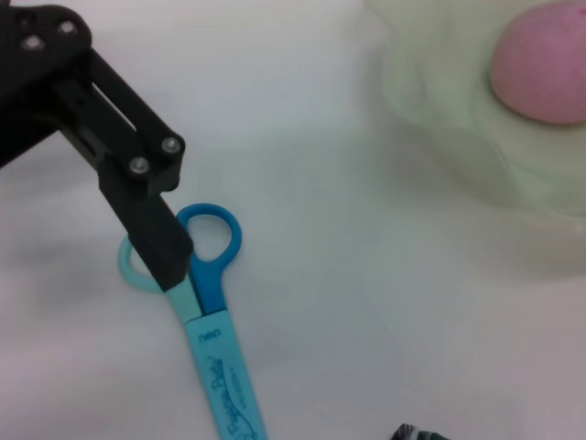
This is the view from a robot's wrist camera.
How far is the point at (237, 163) from where the picture was taken?
1: 11 inches
2: 51 inches
3: 110 inches
4: 23 inches
1
Tell me whether the point at (156, 219) is closer to the camera than the point at (16, 162).
1: Yes
2: No
1
What's farther from the viewpoint: the point at (560, 222) or the point at (298, 74)?
1: the point at (560, 222)
2: the point at (298, 74)
2
Which one is less deep in the scene, the point at (497, 238) or the point at (26, 114)?
1: the point at (497, 238)
2: the point at (26, 114)
2
Straight-line distance, the point at (497, 238) to the point at (26, 114)?
1: 8 inches
2: 17 inches
1
